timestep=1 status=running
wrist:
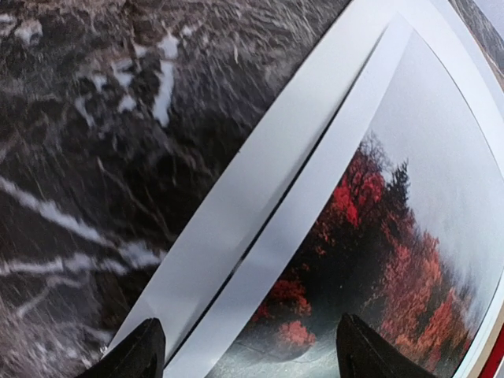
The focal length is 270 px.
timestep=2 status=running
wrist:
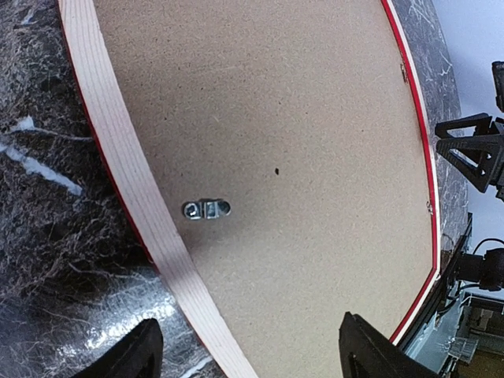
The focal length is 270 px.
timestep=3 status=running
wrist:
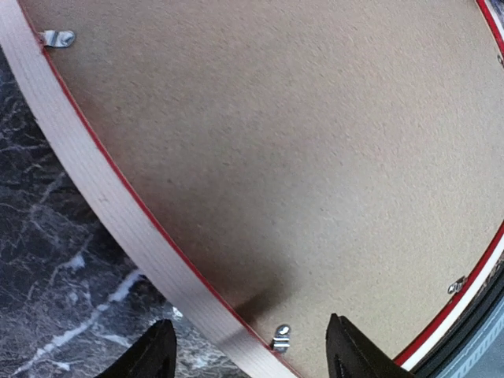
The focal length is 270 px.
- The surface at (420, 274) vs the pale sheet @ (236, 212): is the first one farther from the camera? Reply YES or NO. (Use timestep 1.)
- YES
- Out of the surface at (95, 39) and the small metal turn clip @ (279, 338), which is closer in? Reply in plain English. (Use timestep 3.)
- From the camera's viewpoint, the closer of the surface at (95, 39) and the small metal turn clip @ (279, 338) is the surface at (95, 39).
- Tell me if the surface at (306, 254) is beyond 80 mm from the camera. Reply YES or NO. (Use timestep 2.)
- YES
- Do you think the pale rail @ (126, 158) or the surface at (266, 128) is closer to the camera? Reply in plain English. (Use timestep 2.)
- Of the pale rail @ (126, 158) and the surface at (266, 128), the camera is closer to the pale rail @ (126, 158).
